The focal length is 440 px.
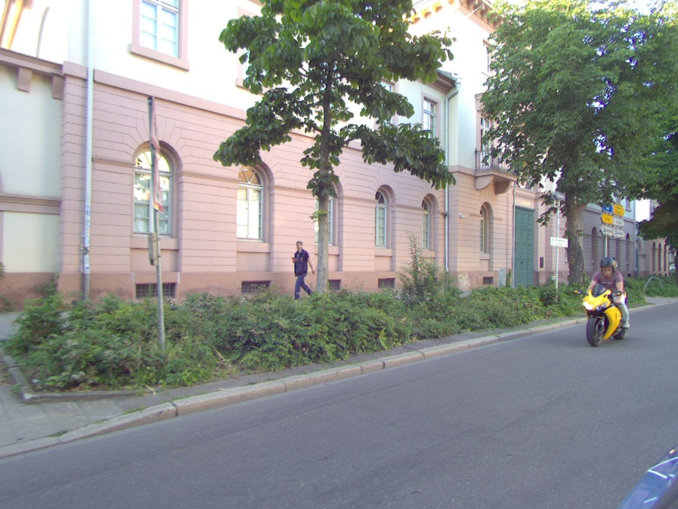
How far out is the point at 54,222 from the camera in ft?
32.2

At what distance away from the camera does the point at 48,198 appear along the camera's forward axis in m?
9.62

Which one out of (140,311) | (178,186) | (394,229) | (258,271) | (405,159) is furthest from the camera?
(394,229)

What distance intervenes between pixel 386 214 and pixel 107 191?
1092 cm

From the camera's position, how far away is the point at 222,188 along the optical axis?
40.7 ft

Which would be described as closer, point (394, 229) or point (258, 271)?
point (258, 271)

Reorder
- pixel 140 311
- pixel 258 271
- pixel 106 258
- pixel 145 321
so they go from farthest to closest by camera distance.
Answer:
1. pixel 258 271
2. pixel 106 258
3. pixel 145 321
4. pixel 140 311

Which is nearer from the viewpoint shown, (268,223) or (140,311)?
(140,311)

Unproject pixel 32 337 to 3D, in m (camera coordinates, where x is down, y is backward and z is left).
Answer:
(1.19, -6.31, 4.61)

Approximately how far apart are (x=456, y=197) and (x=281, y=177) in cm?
956

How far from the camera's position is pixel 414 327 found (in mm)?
8749

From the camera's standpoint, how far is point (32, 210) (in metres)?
9.49

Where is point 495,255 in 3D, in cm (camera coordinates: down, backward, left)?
(3, -2249, -783)

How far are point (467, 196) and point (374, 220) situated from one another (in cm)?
602

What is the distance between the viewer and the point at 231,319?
6463 millimetres

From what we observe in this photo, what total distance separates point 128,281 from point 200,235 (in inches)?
89.7

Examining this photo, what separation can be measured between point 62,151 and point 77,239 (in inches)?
78.7

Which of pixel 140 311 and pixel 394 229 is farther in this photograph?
pixel 394 229

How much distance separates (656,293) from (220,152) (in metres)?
24.7

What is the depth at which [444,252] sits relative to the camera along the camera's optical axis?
20310 millimetres

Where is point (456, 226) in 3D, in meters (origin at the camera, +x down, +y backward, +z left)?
(-1.24, -20.25, -5.29)

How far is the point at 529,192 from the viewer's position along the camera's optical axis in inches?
1048

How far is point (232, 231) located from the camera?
1264 cm
